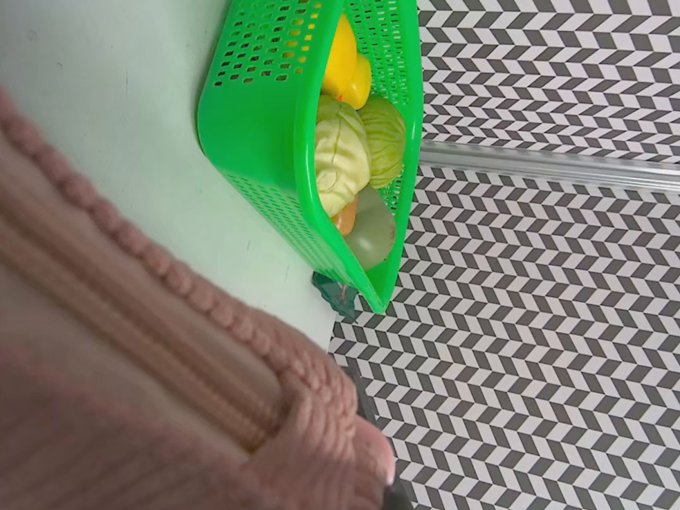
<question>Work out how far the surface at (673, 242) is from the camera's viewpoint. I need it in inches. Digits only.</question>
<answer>29.0</answer>
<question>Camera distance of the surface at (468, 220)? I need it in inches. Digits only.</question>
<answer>31.8</answer>
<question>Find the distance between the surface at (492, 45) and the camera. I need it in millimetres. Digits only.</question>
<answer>590</answer>
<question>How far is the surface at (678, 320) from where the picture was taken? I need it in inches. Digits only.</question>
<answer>27.9</answer>
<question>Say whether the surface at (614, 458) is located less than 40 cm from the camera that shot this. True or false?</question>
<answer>false</answer>
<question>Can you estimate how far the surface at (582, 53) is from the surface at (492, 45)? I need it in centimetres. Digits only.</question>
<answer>10.4</answer>
